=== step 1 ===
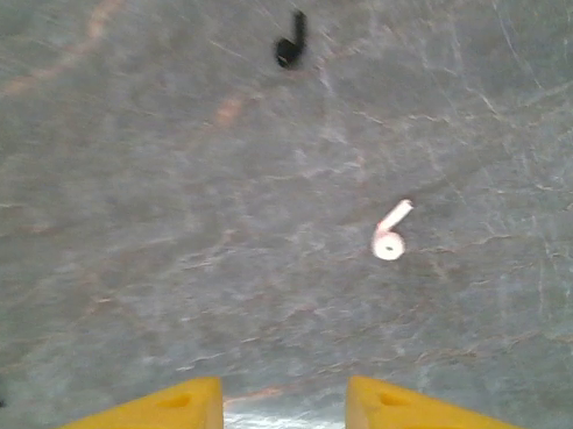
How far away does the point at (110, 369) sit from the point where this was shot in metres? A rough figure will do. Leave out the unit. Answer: 0.30
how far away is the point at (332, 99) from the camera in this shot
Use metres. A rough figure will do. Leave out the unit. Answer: 0.25
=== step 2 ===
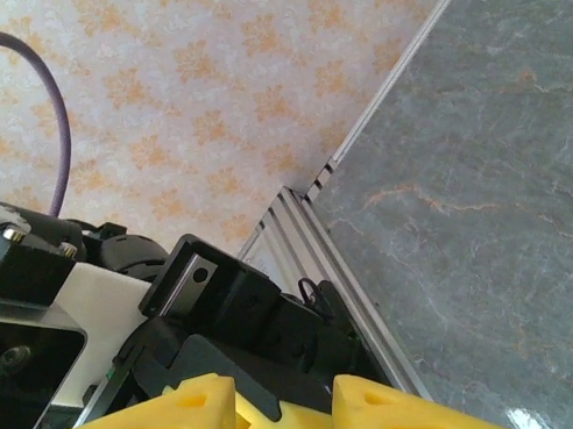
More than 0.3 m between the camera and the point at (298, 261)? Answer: Yes.
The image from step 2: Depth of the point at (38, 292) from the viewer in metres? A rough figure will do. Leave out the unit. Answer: 0.13
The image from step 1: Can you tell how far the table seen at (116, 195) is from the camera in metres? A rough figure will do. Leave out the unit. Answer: 0.30
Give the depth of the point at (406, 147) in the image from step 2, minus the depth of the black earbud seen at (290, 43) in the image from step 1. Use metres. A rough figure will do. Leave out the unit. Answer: 0.29
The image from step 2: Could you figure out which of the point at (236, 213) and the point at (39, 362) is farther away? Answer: point at (236, 213)
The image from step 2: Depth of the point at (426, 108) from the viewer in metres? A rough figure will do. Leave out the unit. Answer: 0.53
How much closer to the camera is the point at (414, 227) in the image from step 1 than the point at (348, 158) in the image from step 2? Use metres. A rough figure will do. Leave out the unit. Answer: 0.39
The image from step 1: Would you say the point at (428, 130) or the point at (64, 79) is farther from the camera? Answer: point at (64, 79)
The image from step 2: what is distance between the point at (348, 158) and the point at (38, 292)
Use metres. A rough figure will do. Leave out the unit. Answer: 0.53
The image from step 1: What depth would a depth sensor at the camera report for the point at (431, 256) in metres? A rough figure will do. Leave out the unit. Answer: 0.24
